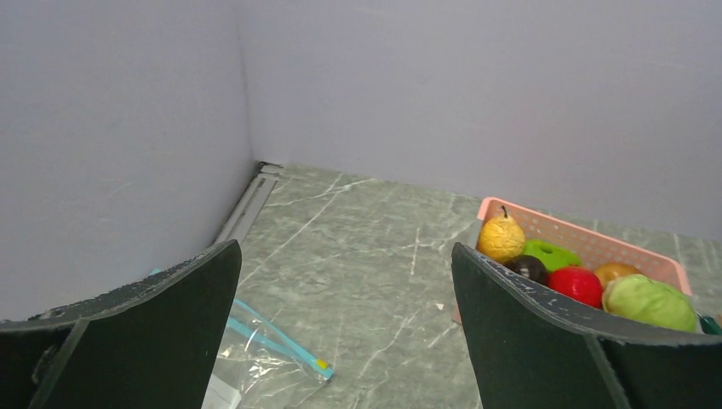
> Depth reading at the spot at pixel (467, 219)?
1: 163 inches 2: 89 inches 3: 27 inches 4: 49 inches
3
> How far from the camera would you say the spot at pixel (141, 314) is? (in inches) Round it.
3 inches.
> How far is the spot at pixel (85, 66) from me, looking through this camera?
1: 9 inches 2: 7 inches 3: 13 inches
3
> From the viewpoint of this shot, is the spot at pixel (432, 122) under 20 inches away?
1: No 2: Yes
1
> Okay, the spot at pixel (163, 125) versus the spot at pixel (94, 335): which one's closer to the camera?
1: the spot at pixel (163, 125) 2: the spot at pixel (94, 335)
2
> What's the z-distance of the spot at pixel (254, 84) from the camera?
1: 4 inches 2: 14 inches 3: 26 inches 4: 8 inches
3
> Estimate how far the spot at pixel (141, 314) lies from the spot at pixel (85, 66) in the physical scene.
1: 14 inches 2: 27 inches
1
